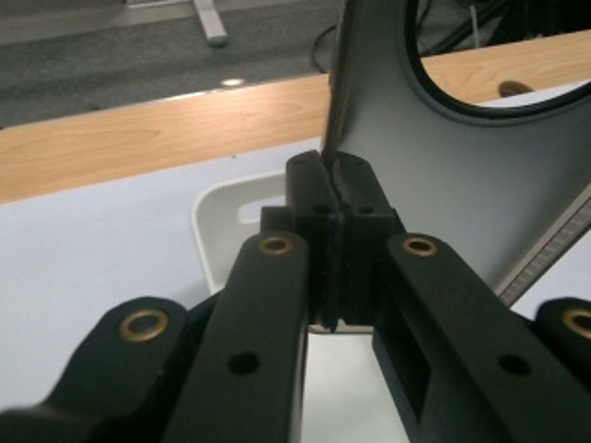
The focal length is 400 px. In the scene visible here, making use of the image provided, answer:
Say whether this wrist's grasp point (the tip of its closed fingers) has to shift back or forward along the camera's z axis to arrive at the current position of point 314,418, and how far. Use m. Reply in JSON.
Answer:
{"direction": "forward", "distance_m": 0.135}

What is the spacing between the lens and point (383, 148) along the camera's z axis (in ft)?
0.411

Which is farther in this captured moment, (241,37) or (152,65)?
(241,37)

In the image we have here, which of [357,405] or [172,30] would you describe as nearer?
[357,405]

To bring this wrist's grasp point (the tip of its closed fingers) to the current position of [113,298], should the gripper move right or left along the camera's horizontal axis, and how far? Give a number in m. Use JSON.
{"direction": "left", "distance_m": 0.126}

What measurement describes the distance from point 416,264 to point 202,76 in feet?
4.450

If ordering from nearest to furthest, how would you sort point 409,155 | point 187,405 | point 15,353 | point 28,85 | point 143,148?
point 187,405, point 409,155, point 15,353, point 143,148, point 28,85

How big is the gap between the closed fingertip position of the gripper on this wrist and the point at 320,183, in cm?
0.8

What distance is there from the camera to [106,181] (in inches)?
12.37

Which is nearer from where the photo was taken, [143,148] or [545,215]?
[545,215]

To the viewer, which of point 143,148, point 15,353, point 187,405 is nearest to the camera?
point 187,405

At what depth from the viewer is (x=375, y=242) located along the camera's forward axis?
87 millimetres

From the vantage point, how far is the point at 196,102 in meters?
0.396

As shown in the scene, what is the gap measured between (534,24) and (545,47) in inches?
39.15

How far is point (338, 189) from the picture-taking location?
100mm

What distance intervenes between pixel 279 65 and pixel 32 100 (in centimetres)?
76.8

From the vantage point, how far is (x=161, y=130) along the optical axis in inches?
14.72

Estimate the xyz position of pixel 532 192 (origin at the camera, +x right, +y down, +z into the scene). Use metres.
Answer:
(0.082, -0.010, 0.138)

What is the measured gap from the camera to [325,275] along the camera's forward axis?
91mm

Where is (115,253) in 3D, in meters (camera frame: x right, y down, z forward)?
(-0.127, 0.023, 0.283)

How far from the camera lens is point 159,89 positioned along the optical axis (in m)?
1.248

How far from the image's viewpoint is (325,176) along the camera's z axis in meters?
0.107

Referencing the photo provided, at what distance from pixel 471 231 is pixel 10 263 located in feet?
0.947

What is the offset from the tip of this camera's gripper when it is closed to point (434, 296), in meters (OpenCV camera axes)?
(0.018, 0.017, -0.042)

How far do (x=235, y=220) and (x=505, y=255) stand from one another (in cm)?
14.1

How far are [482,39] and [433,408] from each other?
5.246 ft

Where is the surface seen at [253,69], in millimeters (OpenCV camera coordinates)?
(-140, -513, 1351)
